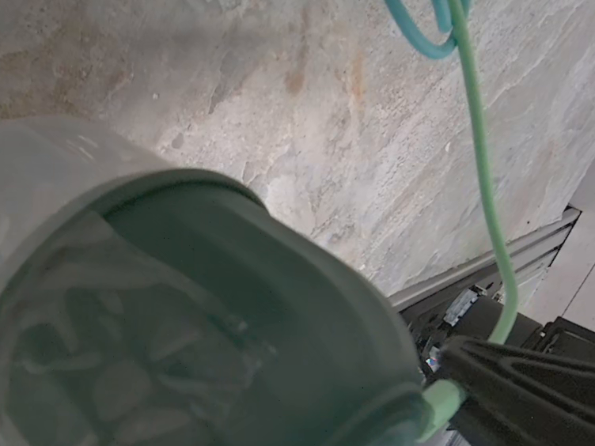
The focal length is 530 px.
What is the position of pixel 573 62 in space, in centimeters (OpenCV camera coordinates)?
(18.6, -10.1, 46.3)

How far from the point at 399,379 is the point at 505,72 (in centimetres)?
31.2

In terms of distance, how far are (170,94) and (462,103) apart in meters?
0.22

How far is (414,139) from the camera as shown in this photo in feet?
1.04

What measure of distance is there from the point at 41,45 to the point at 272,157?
0.364 feet

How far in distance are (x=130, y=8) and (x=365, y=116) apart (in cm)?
14.3

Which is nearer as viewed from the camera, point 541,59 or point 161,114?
point 161,114

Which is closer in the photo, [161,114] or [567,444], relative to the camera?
[567,444]

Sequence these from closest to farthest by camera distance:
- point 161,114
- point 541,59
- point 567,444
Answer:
point 567,444, point 161,114, point 541,59

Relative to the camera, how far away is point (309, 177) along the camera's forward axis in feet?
0.82

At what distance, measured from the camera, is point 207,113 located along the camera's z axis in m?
0.18

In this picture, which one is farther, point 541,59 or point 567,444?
point 541,59

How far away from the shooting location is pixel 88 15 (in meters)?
0.13

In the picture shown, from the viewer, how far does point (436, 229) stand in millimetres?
412

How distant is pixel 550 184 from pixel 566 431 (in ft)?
1.62

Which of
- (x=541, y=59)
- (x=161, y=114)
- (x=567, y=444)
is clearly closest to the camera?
(x=567, y=444)

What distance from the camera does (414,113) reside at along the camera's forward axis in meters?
0.30

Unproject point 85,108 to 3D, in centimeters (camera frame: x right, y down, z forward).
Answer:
(-5.9, -3.0, 14.3)

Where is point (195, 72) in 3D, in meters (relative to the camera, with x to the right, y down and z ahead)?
(-0.033, -0.043, 0.171)

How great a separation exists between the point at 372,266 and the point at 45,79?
0.835ft

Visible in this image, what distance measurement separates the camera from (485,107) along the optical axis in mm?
377

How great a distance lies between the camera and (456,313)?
51.2 cm

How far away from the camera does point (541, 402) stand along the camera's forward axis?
0.471 ft
